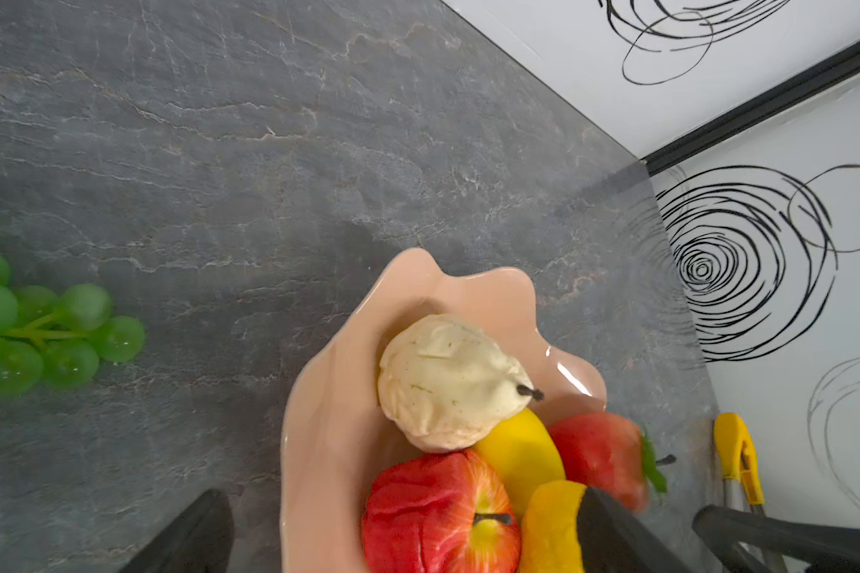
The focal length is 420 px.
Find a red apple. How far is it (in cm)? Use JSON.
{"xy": [438, 523], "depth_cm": 18.4}
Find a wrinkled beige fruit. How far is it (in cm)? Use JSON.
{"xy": [455, 384], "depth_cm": 19.5}
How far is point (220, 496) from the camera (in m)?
0.09
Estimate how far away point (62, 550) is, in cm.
15.8
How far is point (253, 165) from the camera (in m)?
0.26
